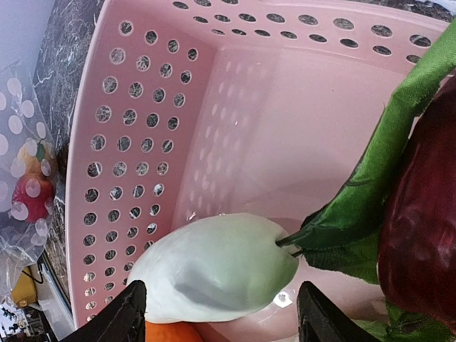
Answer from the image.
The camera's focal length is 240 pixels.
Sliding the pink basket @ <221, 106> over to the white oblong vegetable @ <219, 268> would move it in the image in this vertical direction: down.
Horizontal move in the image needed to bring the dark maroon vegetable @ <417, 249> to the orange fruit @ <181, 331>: left.
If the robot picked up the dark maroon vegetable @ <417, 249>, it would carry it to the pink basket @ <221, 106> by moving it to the left in the frame.
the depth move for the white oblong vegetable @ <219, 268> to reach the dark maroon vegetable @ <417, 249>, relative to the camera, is closer
